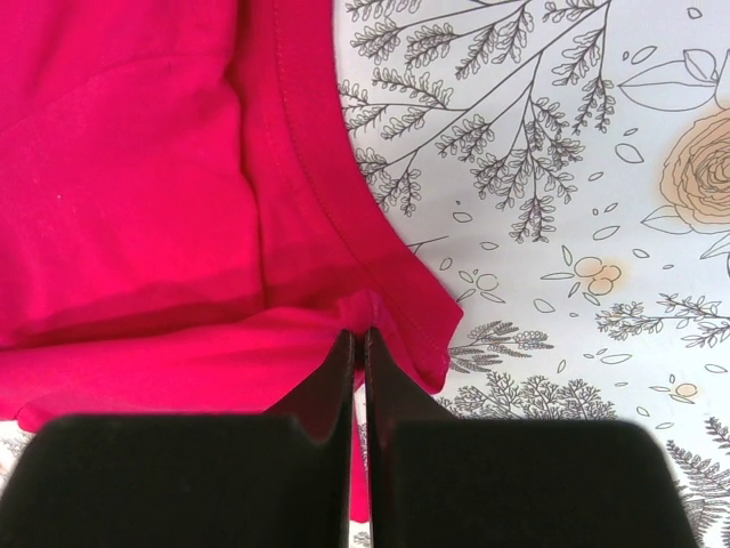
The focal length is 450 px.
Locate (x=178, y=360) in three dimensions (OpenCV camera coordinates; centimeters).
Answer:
(-8.7, 3.8, 20.7)

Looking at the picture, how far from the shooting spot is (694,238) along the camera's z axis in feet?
0.49

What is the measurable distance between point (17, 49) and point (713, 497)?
34.7cm

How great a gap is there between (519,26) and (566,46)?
15 mm

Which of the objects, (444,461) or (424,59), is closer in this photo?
(444,461)

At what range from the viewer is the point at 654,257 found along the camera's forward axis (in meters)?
0.16

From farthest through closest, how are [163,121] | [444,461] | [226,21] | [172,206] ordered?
1. [172,206]
2. [163,121]
3. [226,21]
4. [444,461]

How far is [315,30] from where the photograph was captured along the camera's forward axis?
0.14 metres

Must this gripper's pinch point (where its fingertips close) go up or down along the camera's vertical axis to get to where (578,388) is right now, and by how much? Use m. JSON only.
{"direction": "down", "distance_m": 0.028}

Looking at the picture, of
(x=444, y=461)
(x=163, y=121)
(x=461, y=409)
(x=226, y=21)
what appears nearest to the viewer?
(x=444, y=461)

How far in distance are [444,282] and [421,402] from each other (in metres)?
0.10

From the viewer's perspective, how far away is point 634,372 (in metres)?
0.18

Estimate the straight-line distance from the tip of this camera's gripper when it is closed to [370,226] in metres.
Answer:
0.04

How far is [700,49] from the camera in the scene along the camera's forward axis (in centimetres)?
12.5

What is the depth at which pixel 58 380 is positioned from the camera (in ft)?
0.74

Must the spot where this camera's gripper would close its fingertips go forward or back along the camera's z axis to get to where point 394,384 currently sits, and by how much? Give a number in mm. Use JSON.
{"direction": "back", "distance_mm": 55}

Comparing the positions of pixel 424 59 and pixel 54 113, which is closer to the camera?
pixel 424 59

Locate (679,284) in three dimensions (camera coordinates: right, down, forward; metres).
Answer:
(0.113, 0.002, 0.160)

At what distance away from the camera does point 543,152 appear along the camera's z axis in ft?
0.48

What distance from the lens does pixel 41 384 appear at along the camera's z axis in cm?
22.9

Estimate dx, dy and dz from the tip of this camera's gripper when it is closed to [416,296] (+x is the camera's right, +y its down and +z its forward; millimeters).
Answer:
(22, -12, 32)

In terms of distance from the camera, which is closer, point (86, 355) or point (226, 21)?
point (226, 21)

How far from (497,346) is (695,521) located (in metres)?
0.14

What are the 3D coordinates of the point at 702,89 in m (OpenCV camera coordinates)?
(0.098, -0.055, 0.129)

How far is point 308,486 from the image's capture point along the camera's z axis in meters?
0.05

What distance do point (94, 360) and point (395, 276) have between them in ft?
0.51

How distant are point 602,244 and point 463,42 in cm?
8.4
